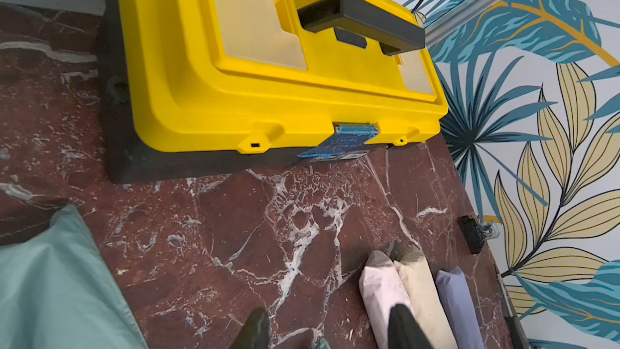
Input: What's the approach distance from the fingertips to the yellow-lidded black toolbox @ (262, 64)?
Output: Still 15.1 centimeters.
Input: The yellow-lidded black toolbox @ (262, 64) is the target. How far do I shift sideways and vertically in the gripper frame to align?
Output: Move the gripper 4.4 centimeters left and 2.4 centimeters up.
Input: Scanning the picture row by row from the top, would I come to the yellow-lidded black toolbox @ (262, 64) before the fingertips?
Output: Yes.
